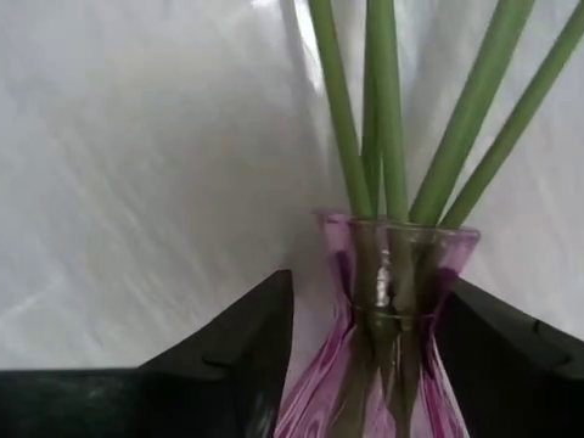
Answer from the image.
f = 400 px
Operator: Say whether the stem at pixel (x=506, y=28) appears up or down from the vase at pixel (x=371, y=389) in the image. Answer in JSON.
Robot: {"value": "up"}
Operator: Is the vase at pixel (x=371, y=389) found to the left or right of the stem at pixel (x=506, y=28) in this wrist-cam image? Answer in JSON.
Robot: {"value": "left"}
